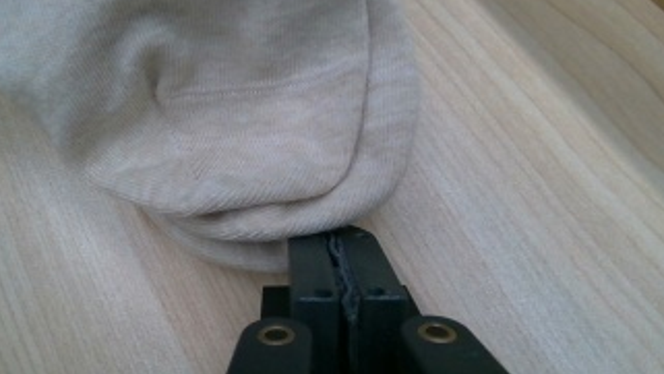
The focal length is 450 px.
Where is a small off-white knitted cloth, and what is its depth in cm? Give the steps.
Location: (218, 94)
Edge pixels: (46, 126), (412, 126)
Span in pixels = 412 - 46 = 366 px
Real span ≈ 7.0 cm
Depth = focal length * real span / span in pixels = 450 * 7.0 / 366 = 8.6 cm
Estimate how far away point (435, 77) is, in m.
0.129
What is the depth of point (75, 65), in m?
0.082
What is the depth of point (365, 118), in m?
0.087
